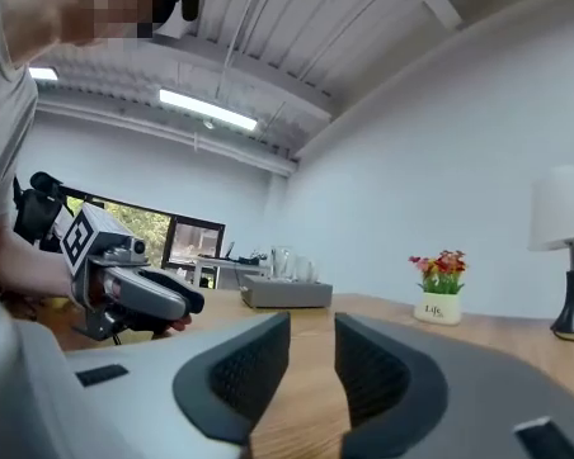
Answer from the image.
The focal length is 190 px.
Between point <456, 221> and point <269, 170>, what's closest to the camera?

Point <456, 221>.

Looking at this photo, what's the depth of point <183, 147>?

Approximately 3.17 m.

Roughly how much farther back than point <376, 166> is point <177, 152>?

Approximately 1.59 m.

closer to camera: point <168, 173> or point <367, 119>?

Point <367, 119>.

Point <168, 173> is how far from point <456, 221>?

Approximately 3.91 m.

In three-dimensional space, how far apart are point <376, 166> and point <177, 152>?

Approximately 3.33 m.

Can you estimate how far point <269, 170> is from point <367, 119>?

Approximately 2.14 m.

